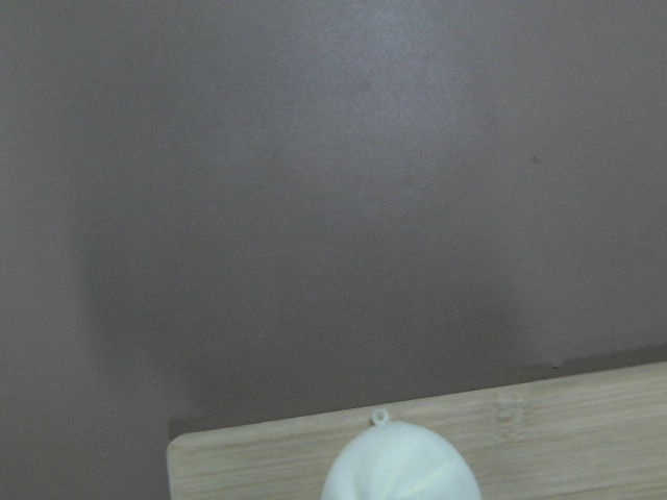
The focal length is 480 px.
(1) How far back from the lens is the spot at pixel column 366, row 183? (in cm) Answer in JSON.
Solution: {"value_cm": 23.2}
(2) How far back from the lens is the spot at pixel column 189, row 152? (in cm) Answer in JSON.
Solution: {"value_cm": 23.7}
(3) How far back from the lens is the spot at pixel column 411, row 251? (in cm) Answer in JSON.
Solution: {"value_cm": 22.8}
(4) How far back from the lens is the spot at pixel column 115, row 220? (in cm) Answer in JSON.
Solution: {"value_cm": 23.4}
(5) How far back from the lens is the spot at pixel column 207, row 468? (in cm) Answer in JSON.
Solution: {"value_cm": 20.3}
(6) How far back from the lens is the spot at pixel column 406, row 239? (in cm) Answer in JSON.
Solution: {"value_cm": 22.9}
